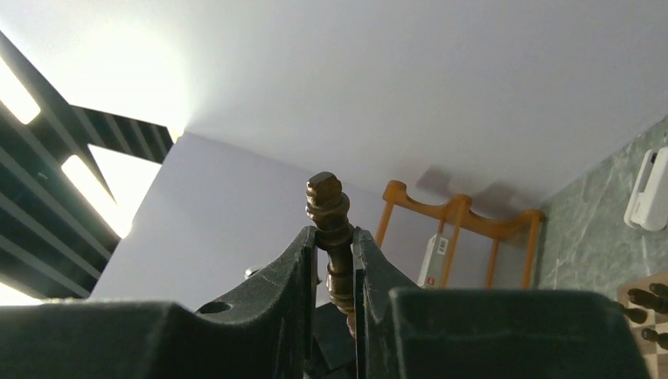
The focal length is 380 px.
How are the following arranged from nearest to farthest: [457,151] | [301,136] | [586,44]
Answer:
[586,44]
[457,151]
[301,136]

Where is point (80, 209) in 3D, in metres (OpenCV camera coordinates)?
(-1.990, 0.159, 3.064)

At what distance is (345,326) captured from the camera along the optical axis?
0.28 metres

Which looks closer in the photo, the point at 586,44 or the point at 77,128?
the point at 586,44

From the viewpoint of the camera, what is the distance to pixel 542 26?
0.46 metres

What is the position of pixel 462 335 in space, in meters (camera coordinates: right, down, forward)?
(0.011, 0.013, 0.033)

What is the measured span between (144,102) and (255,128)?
31.9cm

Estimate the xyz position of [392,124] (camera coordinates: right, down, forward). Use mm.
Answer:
(112, -124, 723)

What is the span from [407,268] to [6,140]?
2.70 m

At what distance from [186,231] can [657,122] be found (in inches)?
36.33

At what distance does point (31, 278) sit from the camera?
2825mm

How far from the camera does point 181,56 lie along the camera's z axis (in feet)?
2.53

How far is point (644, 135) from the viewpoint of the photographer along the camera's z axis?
52.1 cm

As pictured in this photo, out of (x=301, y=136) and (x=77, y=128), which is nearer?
(x=301, y=136)

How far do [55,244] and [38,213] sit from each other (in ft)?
1.04

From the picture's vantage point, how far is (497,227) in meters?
0.83

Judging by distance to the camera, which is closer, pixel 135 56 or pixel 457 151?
pixel 457 151

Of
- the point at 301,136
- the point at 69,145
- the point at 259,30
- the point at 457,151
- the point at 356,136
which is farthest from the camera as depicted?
the point at 69,145

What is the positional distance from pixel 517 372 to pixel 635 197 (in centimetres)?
56.1

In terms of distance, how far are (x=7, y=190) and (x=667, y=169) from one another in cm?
322.6

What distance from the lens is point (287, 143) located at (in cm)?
91.9

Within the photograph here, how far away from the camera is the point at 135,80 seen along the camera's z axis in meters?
0.91

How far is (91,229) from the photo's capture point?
316.3 cm
